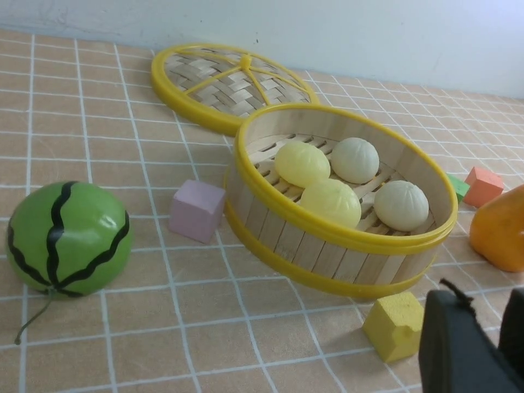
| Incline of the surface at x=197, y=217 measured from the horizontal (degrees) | 89 deg |
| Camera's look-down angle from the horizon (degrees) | 35 deg |
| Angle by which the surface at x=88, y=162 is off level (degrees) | 0 deg |
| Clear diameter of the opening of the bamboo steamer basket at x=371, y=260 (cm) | 21cm |
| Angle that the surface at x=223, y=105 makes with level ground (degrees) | 14 deg |
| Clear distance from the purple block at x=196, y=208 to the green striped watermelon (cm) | 7cm |
